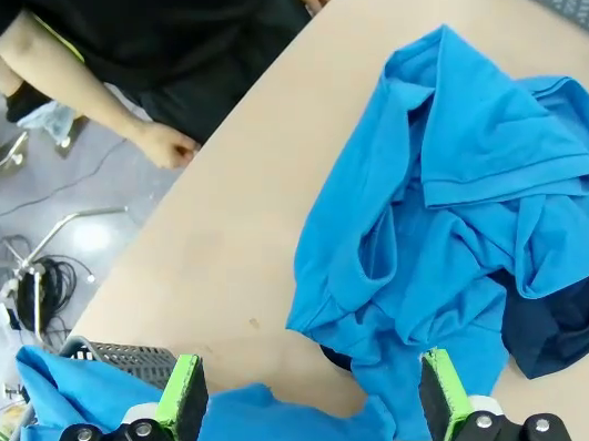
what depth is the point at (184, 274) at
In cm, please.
Depth: 43.4 cm.
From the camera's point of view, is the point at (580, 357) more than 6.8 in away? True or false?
true
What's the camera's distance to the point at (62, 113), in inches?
I'd say 67.3 in.
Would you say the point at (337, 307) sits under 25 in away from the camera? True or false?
true
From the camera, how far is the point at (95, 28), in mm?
Approximately 434 mm.
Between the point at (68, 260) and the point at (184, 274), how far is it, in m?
Straight line: 1.523 m.
